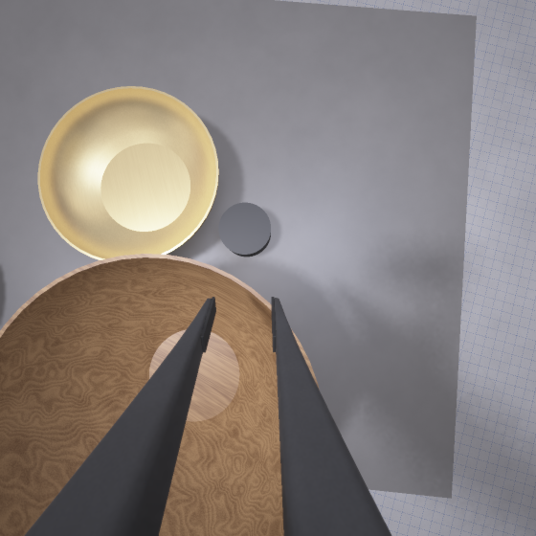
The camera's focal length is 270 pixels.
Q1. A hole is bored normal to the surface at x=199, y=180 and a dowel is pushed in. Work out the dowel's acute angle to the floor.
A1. 59°

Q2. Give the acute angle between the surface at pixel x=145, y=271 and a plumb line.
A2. 21°

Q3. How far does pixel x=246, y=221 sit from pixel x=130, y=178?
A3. 11.6 centimetres

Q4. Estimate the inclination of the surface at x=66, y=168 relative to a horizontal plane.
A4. 46°

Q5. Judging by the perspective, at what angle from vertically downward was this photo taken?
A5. 4°

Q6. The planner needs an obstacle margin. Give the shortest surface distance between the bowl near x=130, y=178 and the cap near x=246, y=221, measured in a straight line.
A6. 1.1 centimetres

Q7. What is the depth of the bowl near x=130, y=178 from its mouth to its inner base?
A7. 3.1 centimetres

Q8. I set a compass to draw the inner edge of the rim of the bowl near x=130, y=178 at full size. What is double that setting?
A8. 14.0 centimetres

